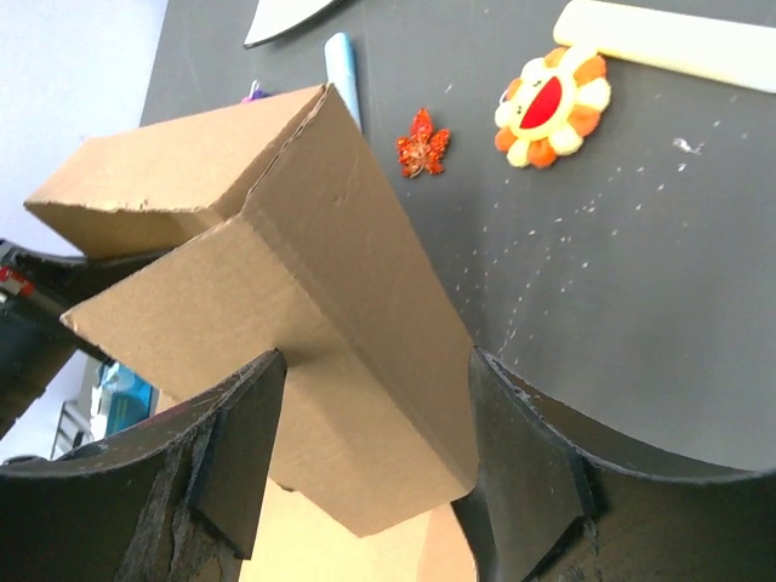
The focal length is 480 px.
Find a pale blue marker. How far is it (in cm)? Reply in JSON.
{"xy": [337, 49], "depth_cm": 39.2}
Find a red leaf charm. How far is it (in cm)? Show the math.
Location: (421, 150)
Edges: (416, 174), (429, 111)
Size in the image = √((429 - 416)² + (174 - 111)²) = 64 px
Real size ≈ 4.3 cm
Depth = focal length · real size / size in the image = 480 · 4.3 / 64 = 32.2 cm
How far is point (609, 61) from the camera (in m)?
0.251
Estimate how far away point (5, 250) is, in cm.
28.0
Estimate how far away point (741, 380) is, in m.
0.190
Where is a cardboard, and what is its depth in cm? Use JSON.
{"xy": [300, 260], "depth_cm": 13.2}
